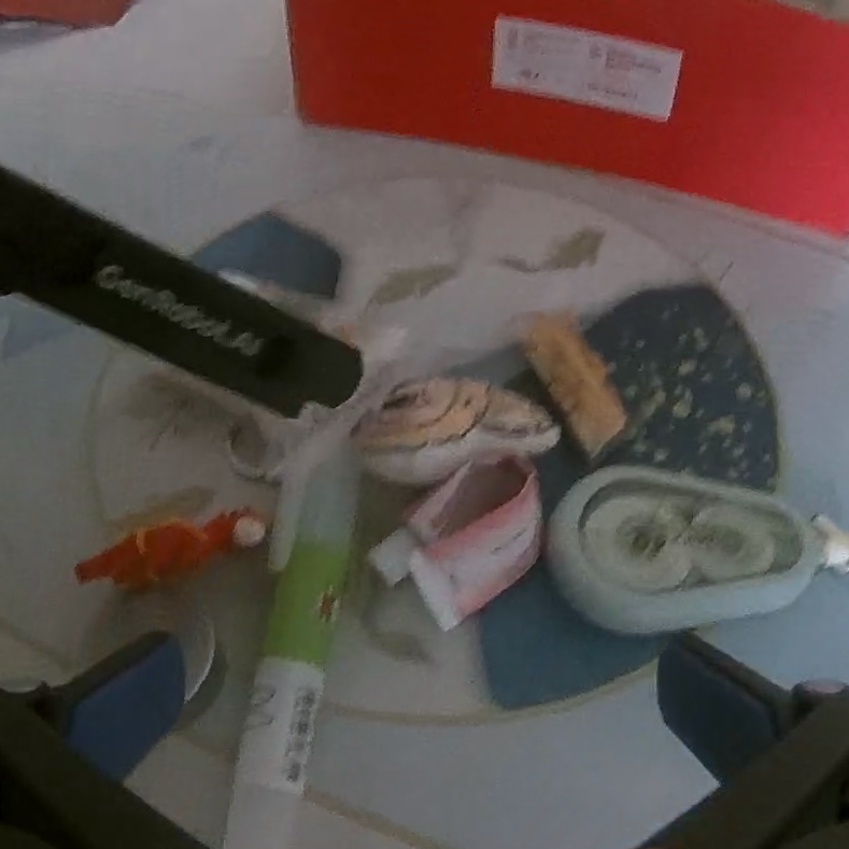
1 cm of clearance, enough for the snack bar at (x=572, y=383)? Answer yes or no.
No.
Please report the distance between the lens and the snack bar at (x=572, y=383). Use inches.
9.9 in.
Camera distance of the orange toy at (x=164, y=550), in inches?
8.2 in.
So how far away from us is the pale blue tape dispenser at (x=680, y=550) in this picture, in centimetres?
21.5 cm.
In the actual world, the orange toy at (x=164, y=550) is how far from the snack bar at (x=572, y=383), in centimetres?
13.4 cm.
